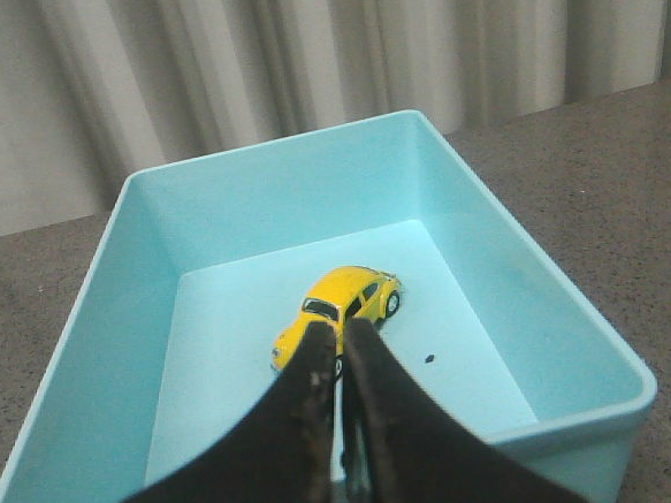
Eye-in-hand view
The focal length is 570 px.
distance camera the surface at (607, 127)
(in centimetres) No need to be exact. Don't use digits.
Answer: sixty-one centimetres
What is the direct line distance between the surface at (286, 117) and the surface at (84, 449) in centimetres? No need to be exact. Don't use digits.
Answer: forty-seven centimetres
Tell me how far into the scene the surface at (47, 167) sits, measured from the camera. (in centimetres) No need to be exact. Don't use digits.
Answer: sixty-two centimetres
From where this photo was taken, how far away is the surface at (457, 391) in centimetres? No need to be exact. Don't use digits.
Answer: thirty-four centimetres
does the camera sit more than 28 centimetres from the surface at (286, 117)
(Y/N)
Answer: Y
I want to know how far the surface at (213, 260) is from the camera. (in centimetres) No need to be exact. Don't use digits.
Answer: fifty centimetres
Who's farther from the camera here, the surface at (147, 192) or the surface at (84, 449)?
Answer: the surface at (147, 192)
